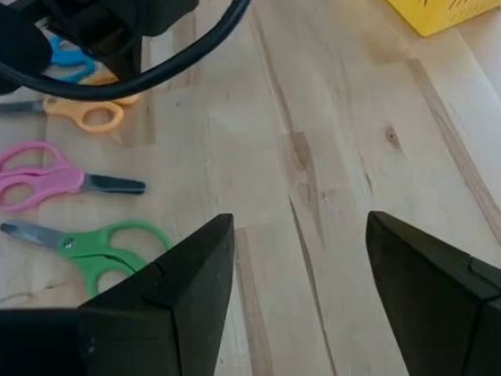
Question: how far sideways is the blue scissors at x=66, y=58 from the tool tip
Measure in meters.
Answer: Probably 0.192 m left.

Question: Out of the green scissors at x=84, y=246 and the yellow basket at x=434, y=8, which is closer to the end effector?
Answer: That would be the green scissors.

Question: Robot, how far forward along the gripper's pointing direction is the blue scissors at x=66, y=58 from your fingertips, in meters?
Answer: Estimated 0.236 m.

